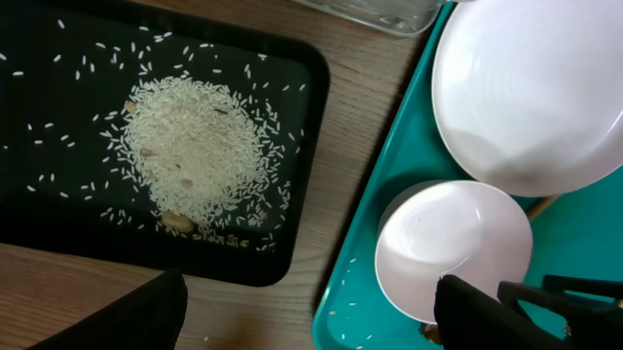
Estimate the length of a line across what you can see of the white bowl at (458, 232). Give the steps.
Real span ≈ 11.9 cm
Edge pixels: (378, 278), (524, 215)
Span in pixels = √((524 - 378)² + (278 - 215)²) = 159 px
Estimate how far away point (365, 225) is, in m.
0.277
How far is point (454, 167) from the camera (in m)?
0.267
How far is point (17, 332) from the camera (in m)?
0.300
